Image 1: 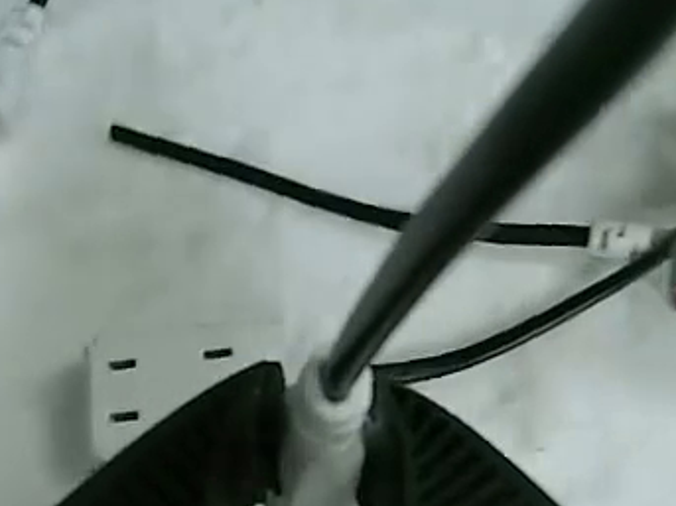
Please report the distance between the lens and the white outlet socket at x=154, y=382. 221mm
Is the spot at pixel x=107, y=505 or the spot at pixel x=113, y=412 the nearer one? the spot at pixel x=107, y=505
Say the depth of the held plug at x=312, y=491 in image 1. 122mm
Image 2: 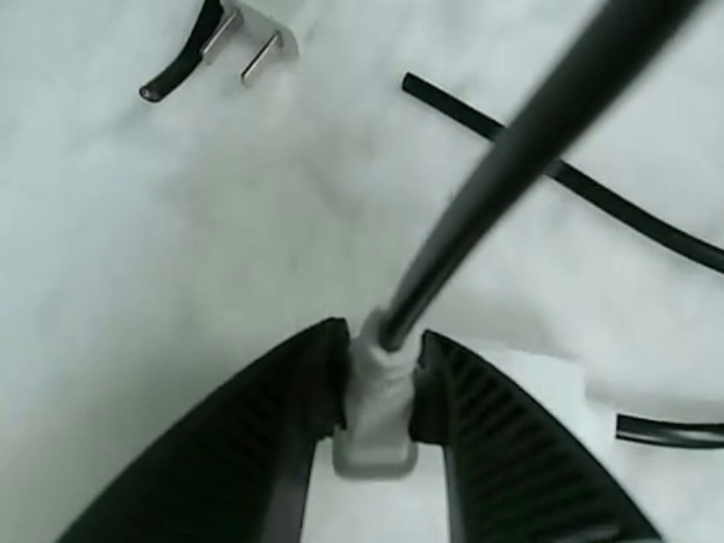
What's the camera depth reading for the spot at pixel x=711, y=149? 174mm
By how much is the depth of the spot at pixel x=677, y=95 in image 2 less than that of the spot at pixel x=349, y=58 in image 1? 78mm
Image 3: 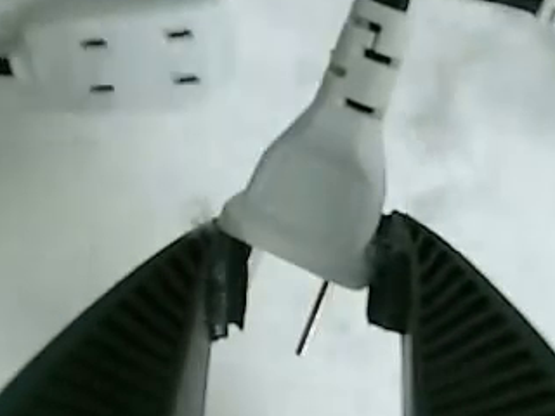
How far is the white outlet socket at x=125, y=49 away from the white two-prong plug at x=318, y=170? 109mm
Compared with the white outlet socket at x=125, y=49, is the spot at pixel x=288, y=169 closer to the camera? yes
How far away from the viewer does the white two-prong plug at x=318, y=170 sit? 122mm
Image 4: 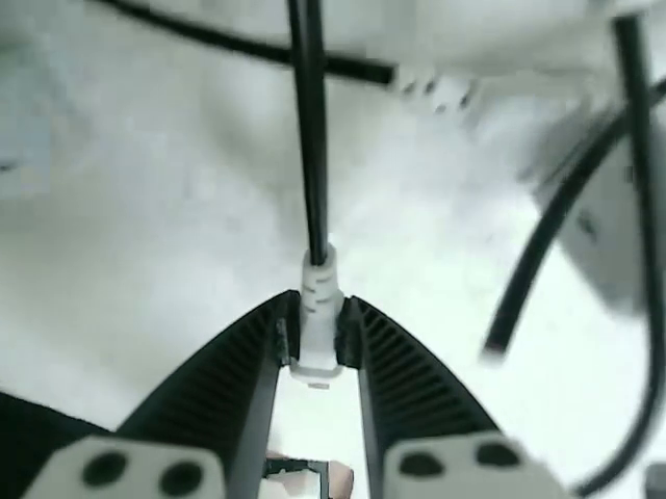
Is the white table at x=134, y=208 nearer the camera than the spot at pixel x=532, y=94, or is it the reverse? the spot at pixel x=532, y=94
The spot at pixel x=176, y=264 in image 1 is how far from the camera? 234mm
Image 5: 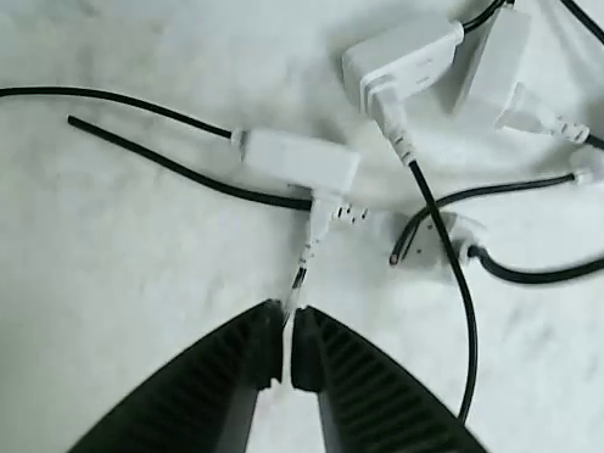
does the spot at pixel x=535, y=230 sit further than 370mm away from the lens no
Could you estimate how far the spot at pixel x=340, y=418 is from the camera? 96mm
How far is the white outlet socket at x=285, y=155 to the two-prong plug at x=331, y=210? 33mm
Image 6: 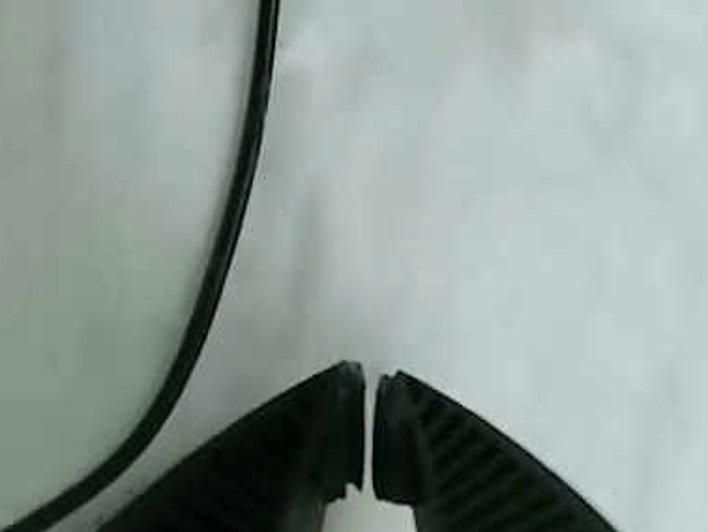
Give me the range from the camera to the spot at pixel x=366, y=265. 144mm
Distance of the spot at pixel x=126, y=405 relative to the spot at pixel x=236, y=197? 39mm
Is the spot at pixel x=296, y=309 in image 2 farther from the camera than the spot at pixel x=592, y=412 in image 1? no
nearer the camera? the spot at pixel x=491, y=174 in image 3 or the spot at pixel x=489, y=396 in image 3 the spot at pixel x=489, y=396 in image 3
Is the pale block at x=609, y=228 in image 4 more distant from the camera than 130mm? no
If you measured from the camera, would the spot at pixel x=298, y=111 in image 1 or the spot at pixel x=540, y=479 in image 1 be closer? the spot at pixel x=540, y=479 in image 1
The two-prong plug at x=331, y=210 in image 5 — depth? 252mm
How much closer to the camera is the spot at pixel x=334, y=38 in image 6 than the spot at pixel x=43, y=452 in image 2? 24mm
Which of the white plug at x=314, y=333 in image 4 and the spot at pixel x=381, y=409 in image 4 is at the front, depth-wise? the spot at pixel x=381, y=409 in image 4
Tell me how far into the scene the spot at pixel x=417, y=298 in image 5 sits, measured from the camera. 264mm
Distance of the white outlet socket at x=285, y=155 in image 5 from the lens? 243mm
